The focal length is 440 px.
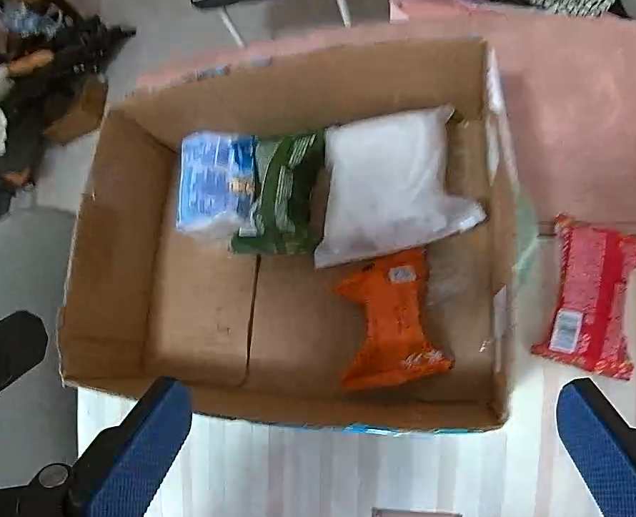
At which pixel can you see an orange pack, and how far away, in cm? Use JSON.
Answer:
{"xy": [394, 320], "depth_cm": 30.4}

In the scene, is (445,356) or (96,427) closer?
(445,356)

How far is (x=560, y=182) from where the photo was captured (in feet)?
1.09

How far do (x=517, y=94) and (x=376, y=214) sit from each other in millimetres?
191

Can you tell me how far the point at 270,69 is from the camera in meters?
0.32

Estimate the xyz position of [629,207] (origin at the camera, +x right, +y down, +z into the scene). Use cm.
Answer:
(26.5, -4.4, 30.9)

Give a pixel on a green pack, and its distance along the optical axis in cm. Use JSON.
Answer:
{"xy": [280, 195], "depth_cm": 35.4}

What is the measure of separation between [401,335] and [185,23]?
180.3 cm

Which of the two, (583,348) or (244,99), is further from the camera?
(244,99)

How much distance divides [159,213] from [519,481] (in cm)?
42.6

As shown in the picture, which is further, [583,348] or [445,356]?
[445,356]

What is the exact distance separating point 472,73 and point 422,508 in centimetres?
35.2

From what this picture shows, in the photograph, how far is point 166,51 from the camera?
1.62 meters

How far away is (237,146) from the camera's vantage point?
41.0cm

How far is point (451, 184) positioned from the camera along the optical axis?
14.09 inches

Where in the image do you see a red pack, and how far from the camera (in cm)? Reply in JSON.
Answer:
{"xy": [591, 306], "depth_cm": 27.8}

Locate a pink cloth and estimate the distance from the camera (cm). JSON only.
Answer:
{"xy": [605, 99], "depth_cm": 33.3}

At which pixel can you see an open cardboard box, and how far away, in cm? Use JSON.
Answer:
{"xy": [91, 263], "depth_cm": 36.1}

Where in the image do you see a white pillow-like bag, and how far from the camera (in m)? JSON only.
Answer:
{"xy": [387, 184], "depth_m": 0.315}

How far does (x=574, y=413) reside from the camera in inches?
3.61

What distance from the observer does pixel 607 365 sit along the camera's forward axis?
267mm

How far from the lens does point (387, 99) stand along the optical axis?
0.35m

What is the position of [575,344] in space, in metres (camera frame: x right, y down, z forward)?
(0.185, 0.064, 0.277)
